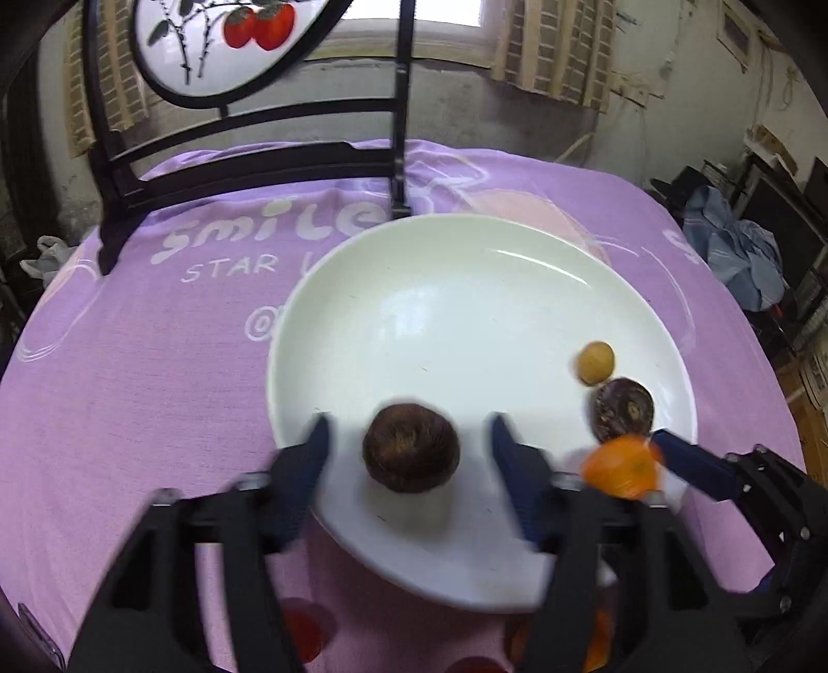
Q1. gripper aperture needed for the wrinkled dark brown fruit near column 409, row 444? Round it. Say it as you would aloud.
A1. Four centimetres

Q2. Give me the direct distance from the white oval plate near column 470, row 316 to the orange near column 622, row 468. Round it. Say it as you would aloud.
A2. Fourteen centimetres

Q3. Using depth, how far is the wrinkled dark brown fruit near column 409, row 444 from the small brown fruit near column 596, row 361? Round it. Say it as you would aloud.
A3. Twelve centimetres

